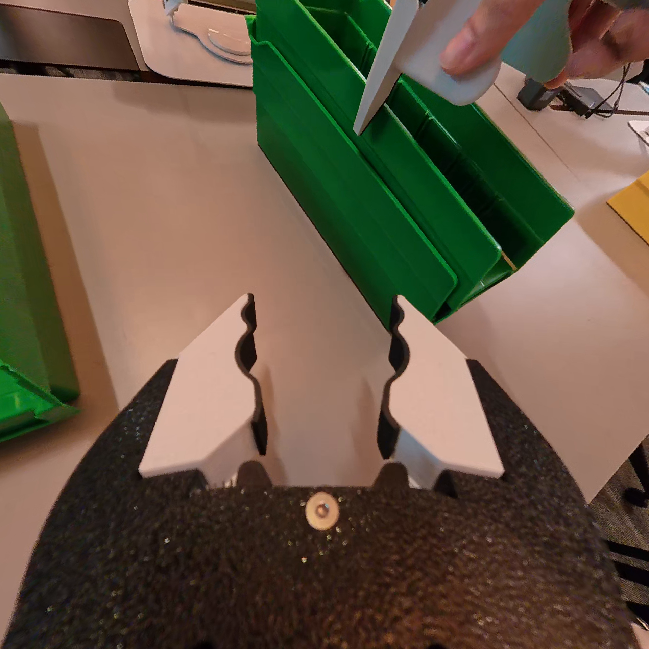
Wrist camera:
- I'd like to know the distance between the surface at (x=537, y=41) and the surface at (x=413, y=418).
[A] 121 cm
[B] 23 cm
[C] 70 cm
[D] 41 cm
- [B]
- Give the depth of the surface at (x=411, y=339) relative to the camera.
[A] 10 cm
[B] 2 cm
[C] 5 cm
[D] 1 cm
- [A]
- Find the depth of the surface at (x=602, y=519).
[A] 108 cm
[B] 194 cm
- [A]
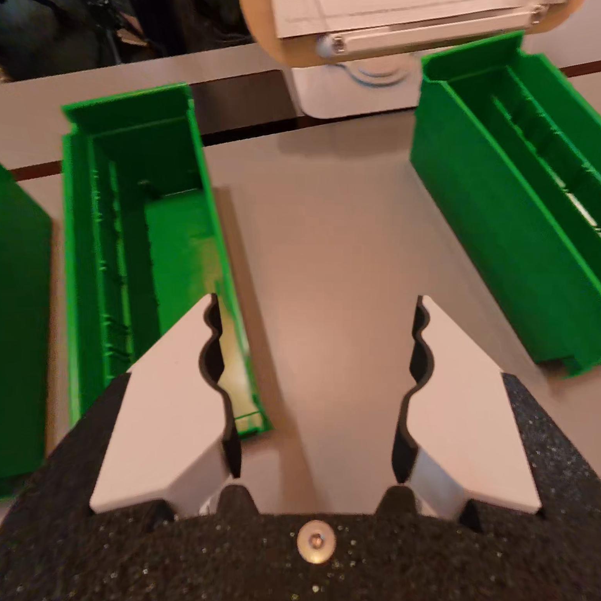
- I'd like to know the distance between the surface at (x=269, y=490) and the surface at (x=291, y=42).
[A] 39 cm
[B] 71 cm
[C] 22 cm
[D] 127 cm
- [A]
- Give the depth of the surface at (x=14, y=6) relative to the camera.
[A] 190 cm
[B] 132 cm
- [A]
- Find the depth of the surface at (x=269, y=490).
[A] 44 cm
[B] 24 cm
- [B]
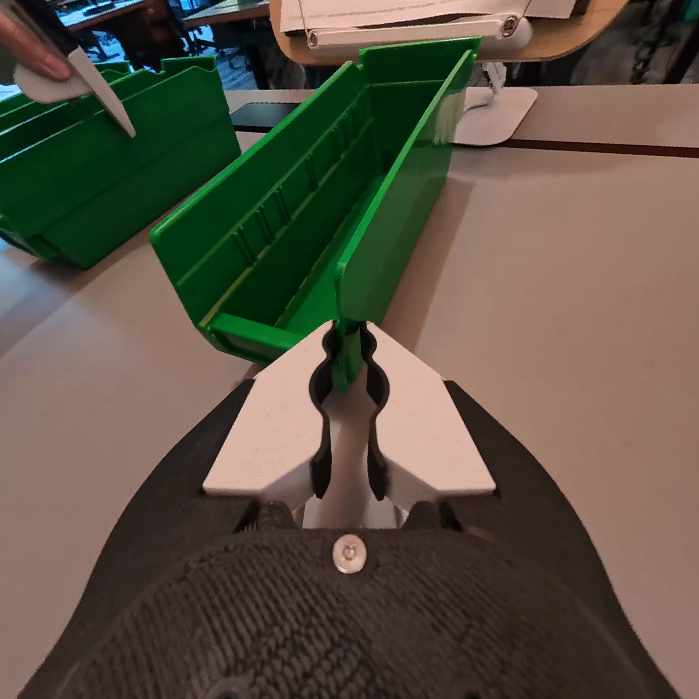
- I'd like to know the distance between the surface at (x=419, y=19) and the surface at (x=662, y=216).
[A] 26 cm
[B] 15 cm
- [A]
- Give the depth of the surface at (x=662, y=216) relative to the camera.
[A] 24 cm
[B] 101 cm
[C] 49 cm
- [A]
- Find the depth of the surface at (x=230, y=343).
[A] 6 cm
[B] 8 cm
[C] 12 cm
[D] 18 cm
- [D]
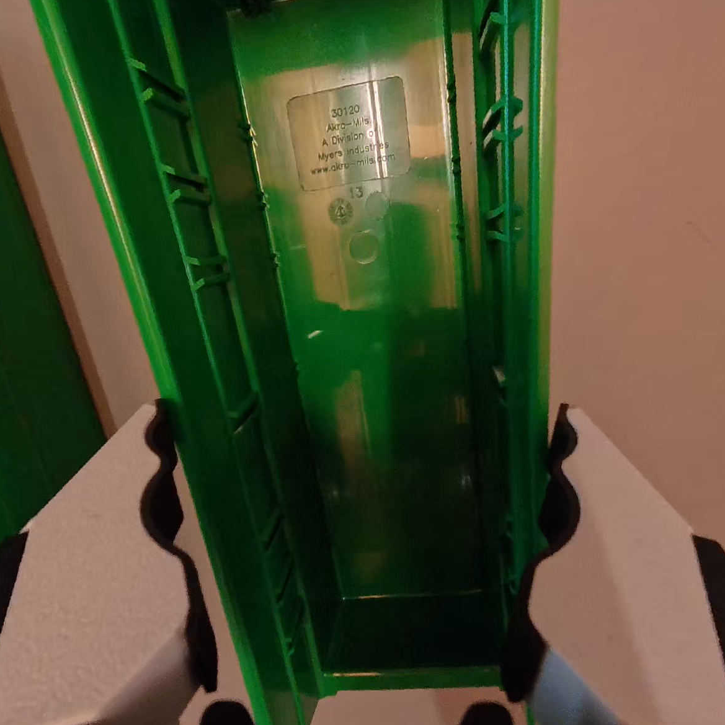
- I'd like to know the distance between the surface at (x=278, y=293) and the surface at (x=596, y=117).
[A] 13 cm
[B] 7 cm
- [A]
- Give the depth of the surface at (x=596, y=117) relative to the camera.
[A] 20 cm
[B] 7 cm
[C] 12 cm
- [A]
- Find the depth of the surface at (x=542, y=234).
[A] 12 cm
[B] 7 cm
- [A]
